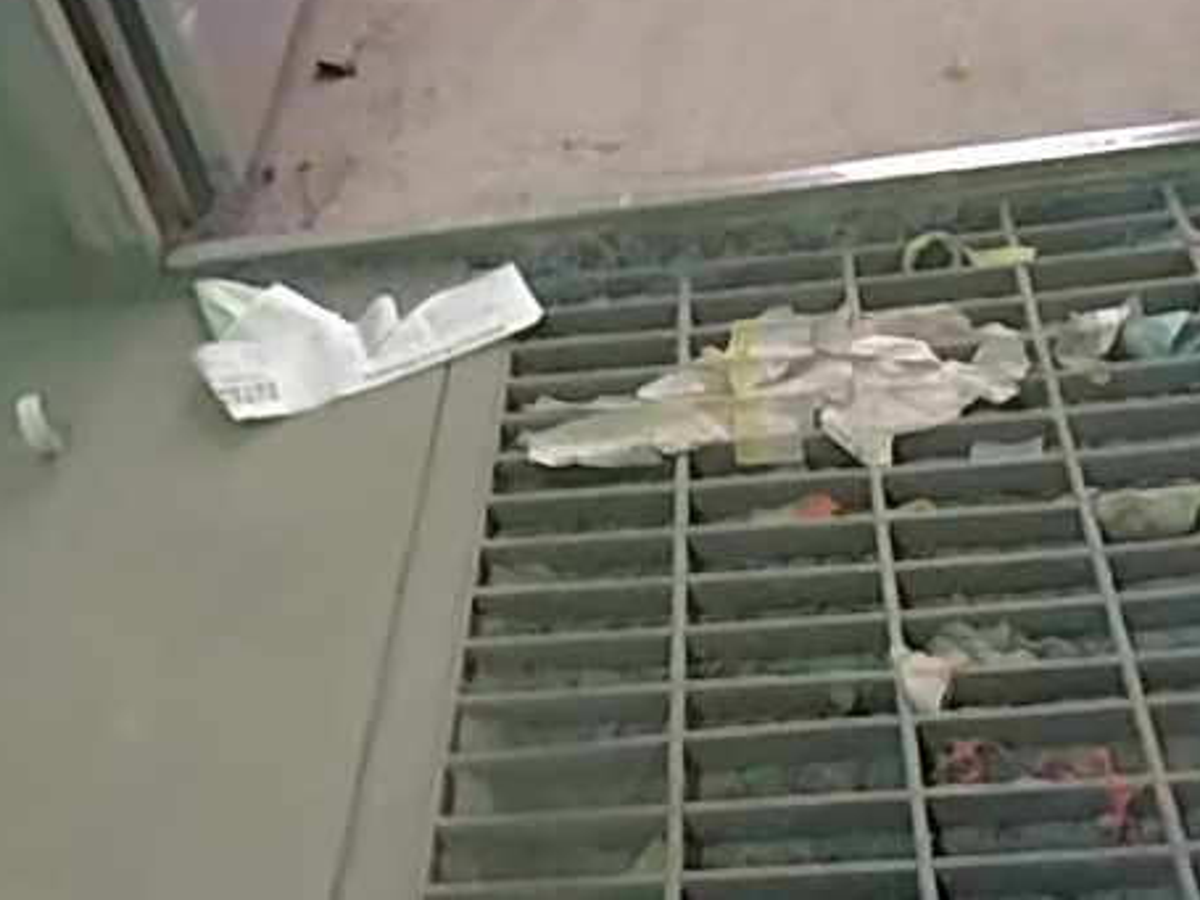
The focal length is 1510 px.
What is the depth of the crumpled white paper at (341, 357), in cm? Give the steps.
Edge pixels: (203, 343), (534, 325)
True size ≈ 25.1 cm
Size in pixels = √((534 - 203)² + (343 - 325)²) = 331 px
Depth = focal length · true size / size in pixels = 1510 · 25.1 / 331 = 114.5 cm
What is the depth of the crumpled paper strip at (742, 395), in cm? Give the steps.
Edge pixels: (541, 398), (1017, 395)
True size ≈ 33.5 cm
Size in pixels = √((1017 - 541)² + (398 - 395)²) = 476 px
Depth = focal length · true size / size in pixels = 1510 · 33.5 / 476 = 106.3 cm
